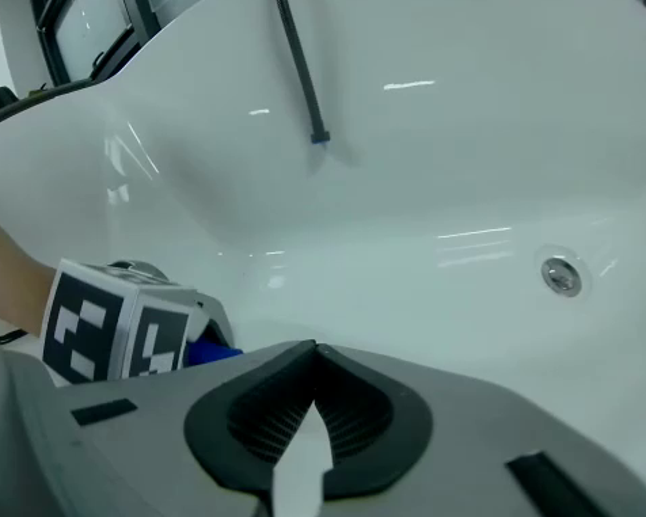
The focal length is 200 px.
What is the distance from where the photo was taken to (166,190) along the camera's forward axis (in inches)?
11.84

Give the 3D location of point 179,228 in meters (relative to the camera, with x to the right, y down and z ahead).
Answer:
(-0.250, -0.049, 0.312)

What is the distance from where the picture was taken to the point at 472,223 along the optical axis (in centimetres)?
27.0

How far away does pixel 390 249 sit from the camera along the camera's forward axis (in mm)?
301

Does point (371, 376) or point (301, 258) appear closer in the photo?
point (371, 376)

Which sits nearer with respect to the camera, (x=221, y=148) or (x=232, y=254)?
(x=221, y=148)

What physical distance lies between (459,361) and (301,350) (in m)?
0.187

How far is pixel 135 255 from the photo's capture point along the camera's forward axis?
0.803 feet

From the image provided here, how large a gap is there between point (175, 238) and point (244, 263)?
0.129 m

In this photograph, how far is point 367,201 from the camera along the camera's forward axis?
0.949 ft

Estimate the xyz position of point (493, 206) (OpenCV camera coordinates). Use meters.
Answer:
(0.260, -0.074, 0.252)

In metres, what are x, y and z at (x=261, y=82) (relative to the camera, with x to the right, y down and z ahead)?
(-0.084, -0.235, 0.211)

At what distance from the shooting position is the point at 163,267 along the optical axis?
0.278 meters

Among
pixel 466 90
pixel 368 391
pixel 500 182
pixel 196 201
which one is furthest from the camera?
pixel 196 201

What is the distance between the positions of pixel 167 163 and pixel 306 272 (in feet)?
1.029

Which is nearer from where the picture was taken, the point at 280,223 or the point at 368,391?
the point at 368,391

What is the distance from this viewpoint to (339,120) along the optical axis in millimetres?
229

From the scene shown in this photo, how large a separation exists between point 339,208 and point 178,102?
0.318 m

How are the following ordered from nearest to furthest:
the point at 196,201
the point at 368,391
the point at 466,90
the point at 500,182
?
1. the point at 368,391
2. the point at 466,90
3. the point at 500,182
4. the point at 196,201

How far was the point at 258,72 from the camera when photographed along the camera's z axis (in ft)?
0.668

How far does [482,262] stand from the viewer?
9.56 inches

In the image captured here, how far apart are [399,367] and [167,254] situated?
357 millimetres

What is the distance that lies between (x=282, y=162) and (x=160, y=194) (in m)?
0.231
